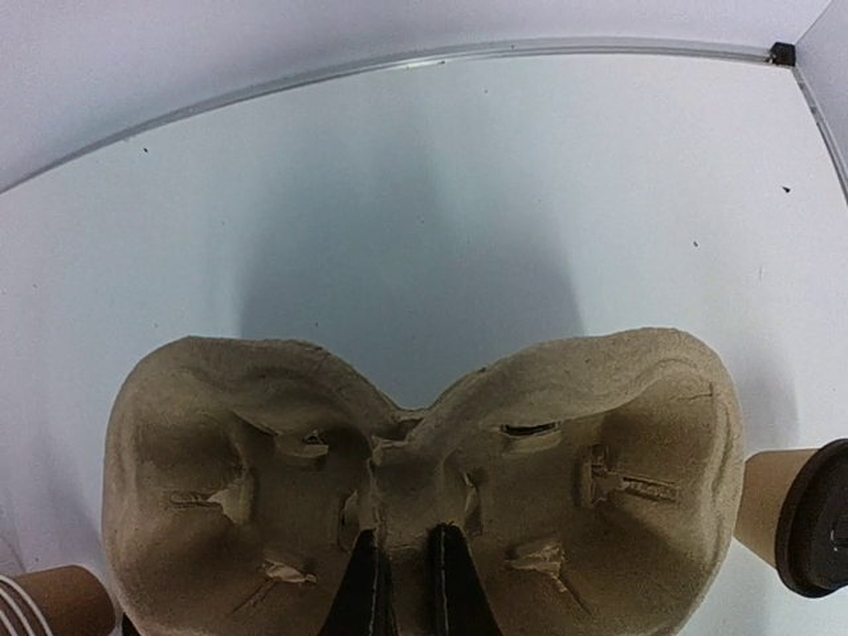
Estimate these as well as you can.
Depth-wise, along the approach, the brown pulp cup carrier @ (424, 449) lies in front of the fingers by 8 millimeters.
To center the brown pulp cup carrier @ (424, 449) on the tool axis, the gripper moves 3 millimeters to the right and 25 millimeters up.
